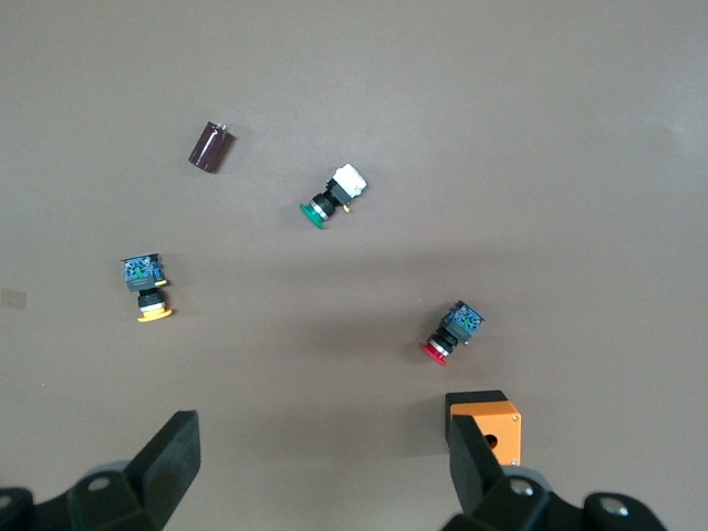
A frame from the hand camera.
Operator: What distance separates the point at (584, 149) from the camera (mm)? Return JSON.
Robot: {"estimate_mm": 510}
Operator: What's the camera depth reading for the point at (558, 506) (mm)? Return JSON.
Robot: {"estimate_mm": 104}
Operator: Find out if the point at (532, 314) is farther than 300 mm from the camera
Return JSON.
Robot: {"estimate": true}
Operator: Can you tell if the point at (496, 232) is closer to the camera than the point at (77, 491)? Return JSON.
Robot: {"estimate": false}
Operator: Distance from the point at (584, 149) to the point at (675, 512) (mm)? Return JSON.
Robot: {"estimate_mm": 523}
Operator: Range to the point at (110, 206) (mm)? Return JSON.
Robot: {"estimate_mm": 515}
